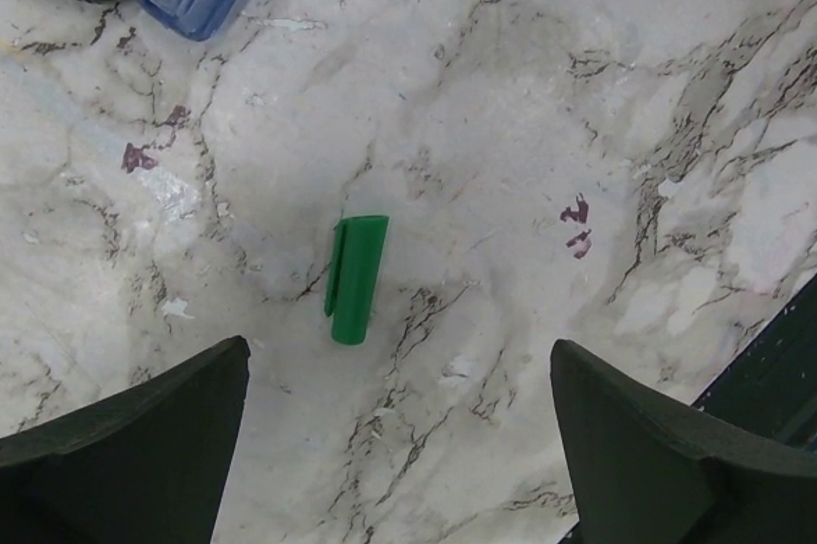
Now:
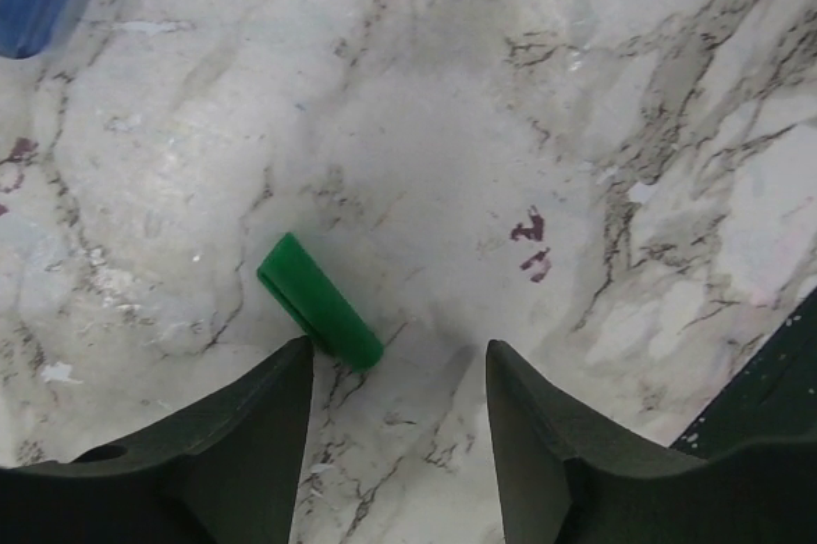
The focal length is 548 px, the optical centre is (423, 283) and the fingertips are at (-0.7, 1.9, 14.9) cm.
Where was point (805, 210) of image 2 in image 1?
[802, 213]
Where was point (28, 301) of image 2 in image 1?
[162, 243]
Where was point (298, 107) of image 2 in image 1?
[400, 97]
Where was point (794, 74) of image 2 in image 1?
[796, 99]
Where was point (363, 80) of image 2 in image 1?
[454, 78]
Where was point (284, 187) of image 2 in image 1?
[382, 161]
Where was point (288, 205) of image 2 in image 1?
[383, 176]
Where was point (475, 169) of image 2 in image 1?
[536, 158]
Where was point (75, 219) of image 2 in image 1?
[210, 176]
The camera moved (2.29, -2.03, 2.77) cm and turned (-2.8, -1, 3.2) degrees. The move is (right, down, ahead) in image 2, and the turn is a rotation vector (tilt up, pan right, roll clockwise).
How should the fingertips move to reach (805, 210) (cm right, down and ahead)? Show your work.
Match in image 1: (802, 213)
Lens distortion: small
With the camera's turn undone = (802, 213) rotated by (2.8, 1, -3.2) degrees = (814, 163)
Disparity in y = 163 − 210 = -47 px
Pixels from centre = 163 − 283 = -120 px
Depth = (focal length × move down − pixels from centre × move ahead) ÷ disparity = (548 × (-2.03) − (-120) × 2.77) ÷ (-47) = (-1112.44 − (-332.4)) ÷ (-47) = -780.04 ÷ (-47) = 16.6 cm
Right of the camera = (x − centre x) × depth ÷ focal length = (805 − 423) × 16.6 ÷ 548 = 11.6 cm
Down from the camera = (y − centre y) × depth ÷ focal length = (210 − 283) × 16.6 ÷ 548 = -2.2 cm
From the fingertips = (right, down, depth) − fingertips = (11.6, -2.2, 16.6) − (-0.7, 1.9, 14.9) = (12.3, -4.1, 1.7) cm
Is that point where the fingertips would close? no
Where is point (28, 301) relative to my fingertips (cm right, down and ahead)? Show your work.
Match in image 1: (162, 243)
Lens distortion: small
With the camera's turn undone = (162, 243) rotated by (2.8, 1, -3.2) degrees = (170, 231)
Disparity in x = 170 − 28 = 142 px
Pixels from centre = 170 − 423 = -253 px
Depth = (focal length × move right − pixels from centre × move ahead) ÷ disparity = (548 × 2.29 − (-253) × 2.77) ÷ 142 = (1254.92 − (-700.81)) ÷ 142 = 1955.73 ÷ 142 = 13.8 cm
Right of the camera = (x − centre x) × depth ÷ focal length = (28 − 423) × 13.8 ÷ 548 = -9.9 cm
Down from the camera = (y − centre y) × depth ÷ focal length = (301 − 283) × 13.8 ÷ 548 = 0.5 cm
From the fingertips = (right, down, depth) − fingertips = (-9.9, 0.5, 13.8) − (-0.7, 1.9, 14.9) = (-9.2, -1.4, -1.1) cm
Is that point where the fingertips would close? no
